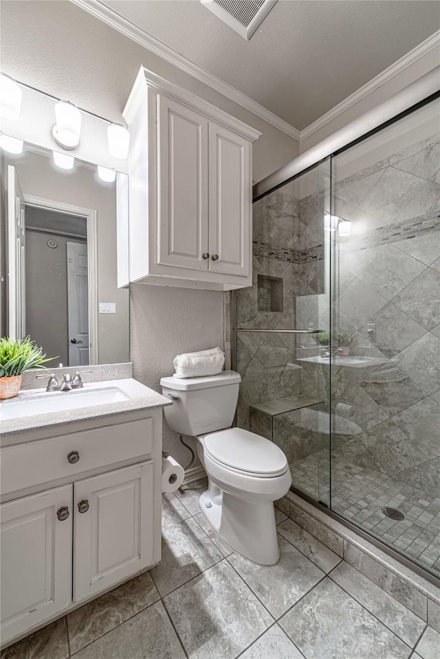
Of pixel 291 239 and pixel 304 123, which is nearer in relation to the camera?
pixel 291 239

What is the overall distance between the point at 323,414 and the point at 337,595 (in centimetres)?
78

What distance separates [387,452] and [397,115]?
170cm

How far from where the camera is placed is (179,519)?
59.8 inches

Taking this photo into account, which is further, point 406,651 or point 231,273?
point 231,273

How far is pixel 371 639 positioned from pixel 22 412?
5.02ft

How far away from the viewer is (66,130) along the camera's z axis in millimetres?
1360

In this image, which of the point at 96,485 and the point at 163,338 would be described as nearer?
the point at 96,485

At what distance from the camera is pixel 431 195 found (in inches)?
60.6

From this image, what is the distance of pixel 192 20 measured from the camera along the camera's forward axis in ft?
4.86

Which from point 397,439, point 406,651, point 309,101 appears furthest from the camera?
point 309,101

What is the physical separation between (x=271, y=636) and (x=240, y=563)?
0.31 m

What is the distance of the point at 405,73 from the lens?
67.7 inches

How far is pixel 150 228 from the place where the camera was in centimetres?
133

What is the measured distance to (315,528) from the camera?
1.42 metres

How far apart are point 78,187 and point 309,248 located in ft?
4.42

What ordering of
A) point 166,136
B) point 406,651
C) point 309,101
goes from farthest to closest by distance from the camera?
1. point 309,101
2. point 166,136
3. point 406,651

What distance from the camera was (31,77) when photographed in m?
1.31

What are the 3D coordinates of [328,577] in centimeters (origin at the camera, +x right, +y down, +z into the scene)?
(46, 106, 119)

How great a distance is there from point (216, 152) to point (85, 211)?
78 centimetres

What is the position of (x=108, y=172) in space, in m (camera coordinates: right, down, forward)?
(-0.61, -0.86, 1.52)

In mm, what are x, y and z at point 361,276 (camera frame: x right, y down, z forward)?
(838, -316, 1657)

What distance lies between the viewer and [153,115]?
1.32 metres
